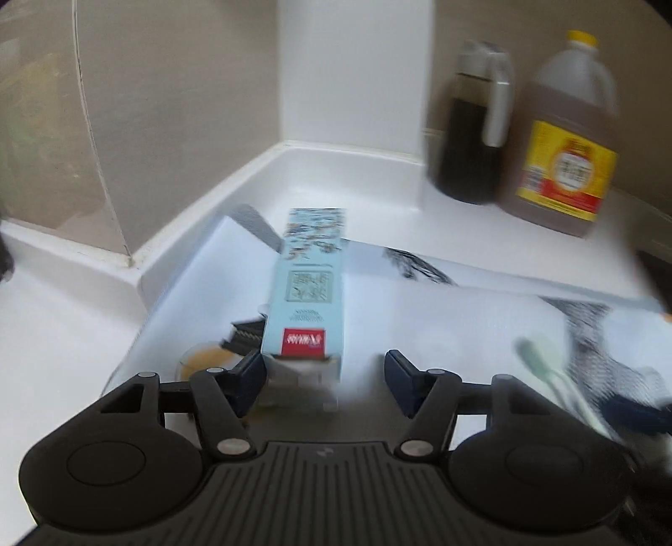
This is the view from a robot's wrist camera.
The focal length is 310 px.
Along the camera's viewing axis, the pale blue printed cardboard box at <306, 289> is 161 millimetres out.
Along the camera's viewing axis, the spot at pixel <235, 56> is 197 millimetres out.
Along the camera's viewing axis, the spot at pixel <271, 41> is 234 millimetres out.
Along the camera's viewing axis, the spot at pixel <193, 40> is 150 millimetres out.
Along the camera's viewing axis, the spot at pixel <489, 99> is 249 millimetres out.
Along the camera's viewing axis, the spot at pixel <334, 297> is 157 millimetres out.
